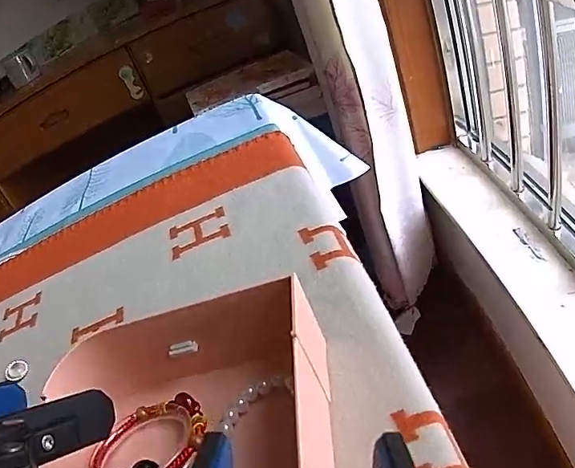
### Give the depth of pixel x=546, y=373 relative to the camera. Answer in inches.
about 23.4 inches

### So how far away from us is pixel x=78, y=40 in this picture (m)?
about 1.491 metres

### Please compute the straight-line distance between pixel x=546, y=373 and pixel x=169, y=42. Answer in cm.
about 102.4 centimetres

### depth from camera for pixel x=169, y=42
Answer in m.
about 1.075 metres

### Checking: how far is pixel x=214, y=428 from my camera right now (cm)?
about 21.2 centimetres

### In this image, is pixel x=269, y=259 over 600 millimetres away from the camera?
no

